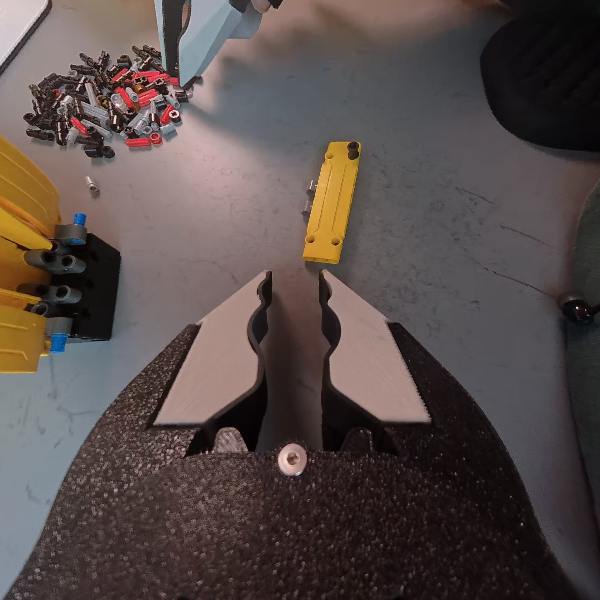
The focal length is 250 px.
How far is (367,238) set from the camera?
17.2cm

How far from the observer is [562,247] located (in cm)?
17.5

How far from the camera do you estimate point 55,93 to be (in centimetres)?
18.6

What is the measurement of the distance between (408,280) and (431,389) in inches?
4.18

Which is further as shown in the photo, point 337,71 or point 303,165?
point 337,71

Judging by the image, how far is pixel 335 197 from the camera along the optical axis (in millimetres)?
165

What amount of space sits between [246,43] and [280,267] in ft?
0.684

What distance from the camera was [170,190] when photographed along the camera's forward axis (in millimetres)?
176

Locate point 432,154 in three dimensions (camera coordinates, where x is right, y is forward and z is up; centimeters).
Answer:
(10.2, 19.3, 11.2)

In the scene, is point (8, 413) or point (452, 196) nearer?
point (8, 413)

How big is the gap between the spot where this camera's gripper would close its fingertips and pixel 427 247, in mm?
92

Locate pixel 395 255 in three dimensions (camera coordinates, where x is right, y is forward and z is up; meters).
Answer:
(0.064, 0.169, 0.030)

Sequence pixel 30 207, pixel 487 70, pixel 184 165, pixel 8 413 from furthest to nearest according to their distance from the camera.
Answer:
pixel 487 70 > pixel 184 165 > pixel 8 413 > pixel 30 207

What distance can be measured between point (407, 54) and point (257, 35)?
0.132m

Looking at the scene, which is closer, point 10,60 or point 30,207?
point 30,207

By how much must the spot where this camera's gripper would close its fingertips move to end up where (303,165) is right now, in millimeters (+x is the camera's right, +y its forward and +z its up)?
(3, 33, 85)

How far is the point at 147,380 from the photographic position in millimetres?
73

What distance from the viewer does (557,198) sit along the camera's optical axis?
18.6cm

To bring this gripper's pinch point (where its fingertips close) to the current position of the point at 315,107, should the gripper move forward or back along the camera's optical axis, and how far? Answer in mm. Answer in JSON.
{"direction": "forward", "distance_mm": 49}

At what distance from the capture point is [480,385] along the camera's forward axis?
149 millimetres

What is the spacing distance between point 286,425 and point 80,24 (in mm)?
360

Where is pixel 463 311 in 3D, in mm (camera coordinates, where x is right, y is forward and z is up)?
(104, 161, -7)

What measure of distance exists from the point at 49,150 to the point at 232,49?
6.49 inches

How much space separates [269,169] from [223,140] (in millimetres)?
43

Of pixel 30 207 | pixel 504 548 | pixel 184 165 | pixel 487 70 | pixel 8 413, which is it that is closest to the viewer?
pixel 504 548

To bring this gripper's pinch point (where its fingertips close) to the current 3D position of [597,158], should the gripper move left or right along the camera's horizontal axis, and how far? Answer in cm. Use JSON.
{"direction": "right", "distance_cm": 23.3}

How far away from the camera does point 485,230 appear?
0.580 feet
